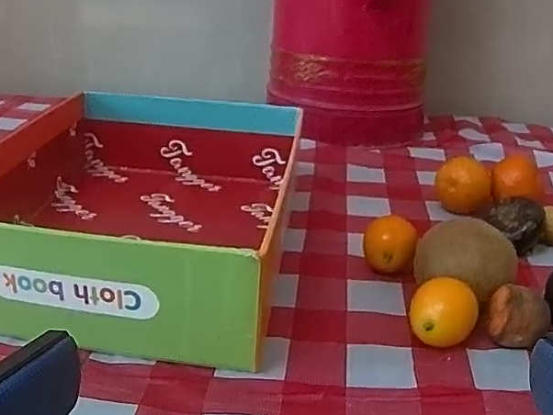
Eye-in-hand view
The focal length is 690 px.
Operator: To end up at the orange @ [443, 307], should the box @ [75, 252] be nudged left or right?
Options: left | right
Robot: right
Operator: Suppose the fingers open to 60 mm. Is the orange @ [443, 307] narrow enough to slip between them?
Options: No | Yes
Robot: Yes
